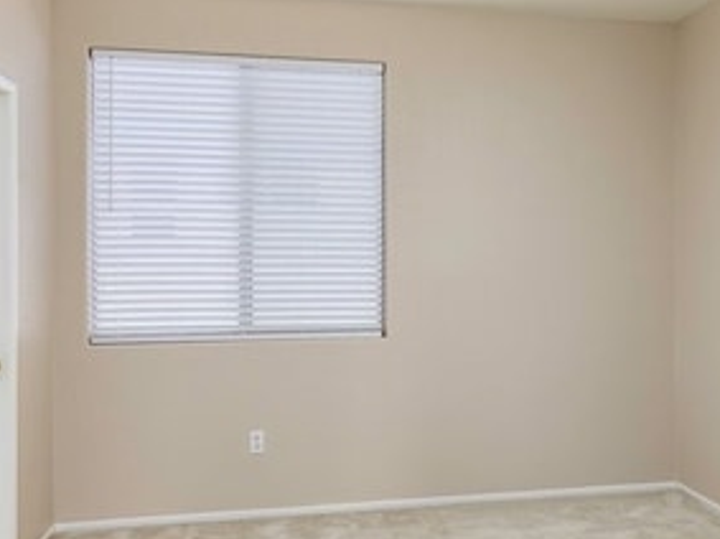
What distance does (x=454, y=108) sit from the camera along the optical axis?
13.7 ft

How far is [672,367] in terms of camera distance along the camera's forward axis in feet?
14.2

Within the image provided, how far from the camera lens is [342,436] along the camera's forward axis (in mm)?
4170

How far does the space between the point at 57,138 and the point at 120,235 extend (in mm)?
545

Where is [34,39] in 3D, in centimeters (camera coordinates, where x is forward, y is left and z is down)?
(368, 143, -103)

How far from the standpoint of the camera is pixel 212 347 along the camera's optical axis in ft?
13.4

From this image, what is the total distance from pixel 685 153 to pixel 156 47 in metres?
2.87

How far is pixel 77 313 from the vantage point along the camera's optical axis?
13.2ft

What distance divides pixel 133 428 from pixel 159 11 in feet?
6.83

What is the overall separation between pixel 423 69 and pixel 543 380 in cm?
183

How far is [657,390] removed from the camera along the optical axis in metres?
4.32

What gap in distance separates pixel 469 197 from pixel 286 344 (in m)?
1.25

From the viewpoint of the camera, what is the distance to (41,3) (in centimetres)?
379

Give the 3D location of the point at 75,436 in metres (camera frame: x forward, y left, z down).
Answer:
(4.05, 1.37, 0.81)

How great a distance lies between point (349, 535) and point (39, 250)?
6.43ft

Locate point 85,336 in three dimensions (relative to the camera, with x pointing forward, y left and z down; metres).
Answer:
(4.05, 1.32, 0.33)

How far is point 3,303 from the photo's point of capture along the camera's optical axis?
341 centimetres

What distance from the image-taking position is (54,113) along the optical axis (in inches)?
157
